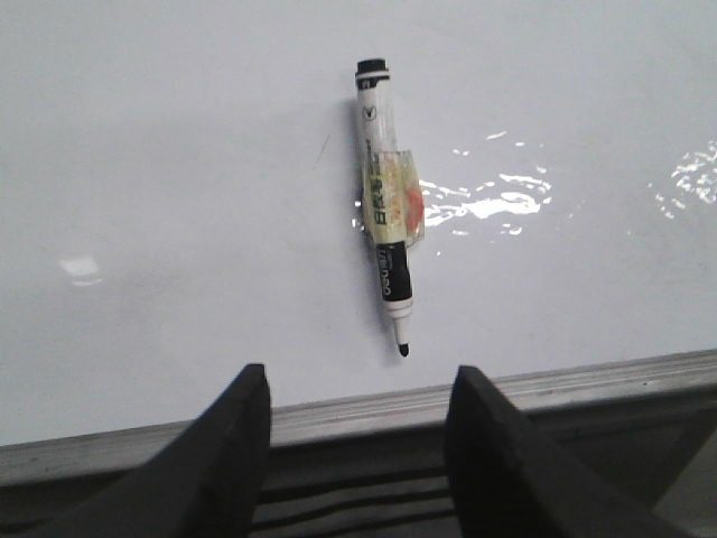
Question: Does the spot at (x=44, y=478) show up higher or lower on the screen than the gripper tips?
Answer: lower

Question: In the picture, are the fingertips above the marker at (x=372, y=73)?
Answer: no

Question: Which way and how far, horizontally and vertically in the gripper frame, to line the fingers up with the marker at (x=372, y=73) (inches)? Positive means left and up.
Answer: (-0.3, 2.3)

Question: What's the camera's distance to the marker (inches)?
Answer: 9.3

